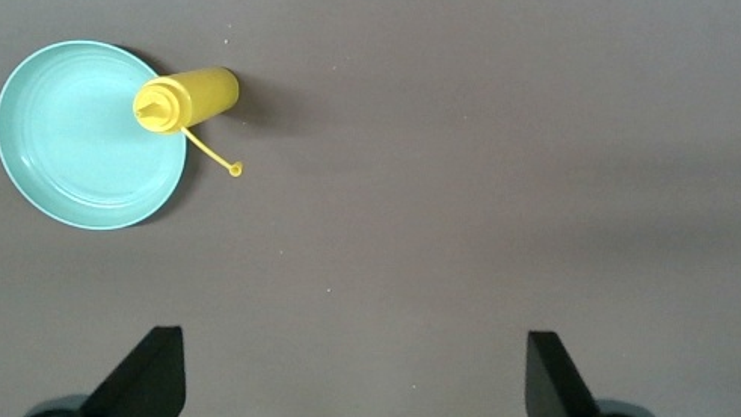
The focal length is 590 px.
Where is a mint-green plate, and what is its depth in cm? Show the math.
Position in the image: (79, 154)
Edge pixels: (48, 48), (126, 226)
Span in pixels = sqrt((126 - 48)^2 + (226 - 48)^2) = 194 px
Physical span ≈ 19.8 cm
Distance from the camera = focal length * physical span / span in pixels = 590 * 19.8 / 194 = 60.2 cm
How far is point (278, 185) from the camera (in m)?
0.626
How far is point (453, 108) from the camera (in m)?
0.607
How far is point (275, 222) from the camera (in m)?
0.635
